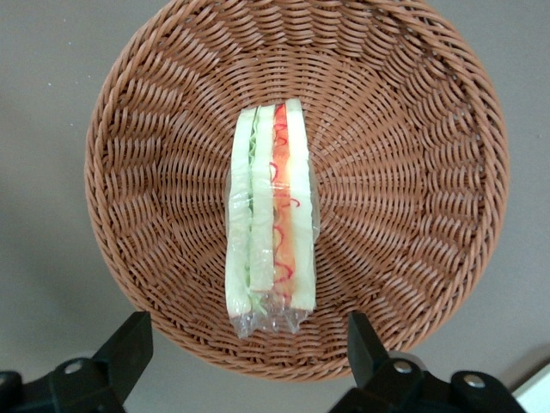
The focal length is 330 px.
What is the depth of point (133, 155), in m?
0.256
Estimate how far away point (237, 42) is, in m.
0.246
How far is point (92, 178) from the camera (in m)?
0.241
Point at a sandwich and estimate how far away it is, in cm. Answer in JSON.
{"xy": [271, 215], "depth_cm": 18.8}
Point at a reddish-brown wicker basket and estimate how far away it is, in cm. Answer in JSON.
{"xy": [412, 172], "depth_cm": 26.0}
